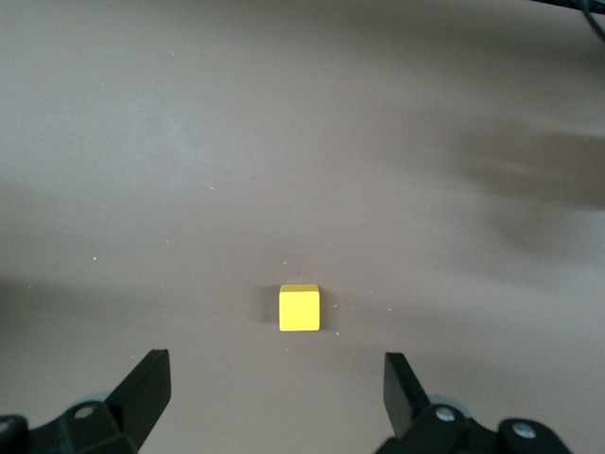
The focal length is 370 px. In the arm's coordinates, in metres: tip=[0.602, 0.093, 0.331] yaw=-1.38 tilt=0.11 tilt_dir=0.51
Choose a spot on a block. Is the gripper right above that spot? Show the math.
Block: pixel (299, 300)
Spot straight below the gripper: (303, 269)
Gap right in the image ≈ -0.004 m
Gap up in the image ≈ -0.032 m
Image right, in the arm's axes = (cos(yaw), sin(yaw)) = (cos(-1.38), sin(-1.38)) = (0.190, -0.982)
Image up, in the arm's axes = (-sin(yaw), cos(yaw)) = (0.982, 0.190)
Move = gap right × image right + gap up × image up = -0.004 × (0.190, -0.982) + (-0.032) × (0.982, 0.190) = (-0.032, -0.002) m
New position = tip + move = (0.602, 0.093) + (-0.032, -0.002) = (0.570, 0.091) m
Length of the move = √((-0.032)² + (-0.002)²) = 0.032 m
Lined up (within 0.02 m)? 0.032 ≥ 0.02, so no
